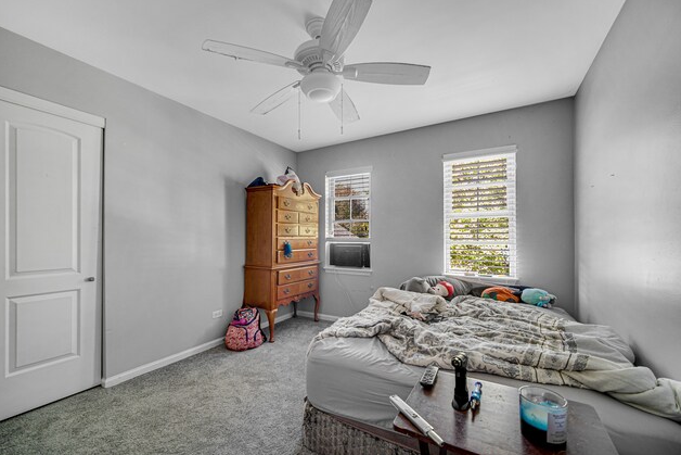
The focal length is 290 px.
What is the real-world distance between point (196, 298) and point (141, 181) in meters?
1.31

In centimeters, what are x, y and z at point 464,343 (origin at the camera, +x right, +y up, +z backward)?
(70, -66, -160)

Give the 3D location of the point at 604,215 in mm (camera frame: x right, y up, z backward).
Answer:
(1931, 86, -2069)

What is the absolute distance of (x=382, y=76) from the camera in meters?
1.77

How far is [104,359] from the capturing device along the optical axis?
240cm

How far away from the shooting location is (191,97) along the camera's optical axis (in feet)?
9.35

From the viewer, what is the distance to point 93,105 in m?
2.39

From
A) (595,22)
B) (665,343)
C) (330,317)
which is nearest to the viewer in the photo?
(665,343)

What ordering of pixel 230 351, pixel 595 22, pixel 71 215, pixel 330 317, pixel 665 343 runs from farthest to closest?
1. pixel 330 317
2. pixel 230 351
3. pixel 71 215
4. pixel 595 22
5. pixel 665 343

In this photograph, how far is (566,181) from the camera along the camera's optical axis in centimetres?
288

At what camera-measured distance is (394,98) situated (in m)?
2.87

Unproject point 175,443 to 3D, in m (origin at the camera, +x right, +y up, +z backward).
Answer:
(-1.01, -1.32, -1.75)

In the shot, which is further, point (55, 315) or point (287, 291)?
point (287, 291)

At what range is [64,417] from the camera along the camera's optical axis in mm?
1994

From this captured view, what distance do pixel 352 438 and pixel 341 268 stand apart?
2.73 metres

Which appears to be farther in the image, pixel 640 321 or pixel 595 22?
pixel 595 22

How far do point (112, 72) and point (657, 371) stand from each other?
165 inches

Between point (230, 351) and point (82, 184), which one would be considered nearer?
point (82, 184)

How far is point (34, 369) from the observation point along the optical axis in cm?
207

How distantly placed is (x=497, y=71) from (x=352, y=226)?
2.50m

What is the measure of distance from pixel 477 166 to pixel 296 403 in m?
3.05

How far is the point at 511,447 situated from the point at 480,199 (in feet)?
9.50

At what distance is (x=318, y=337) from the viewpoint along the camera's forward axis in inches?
72.5
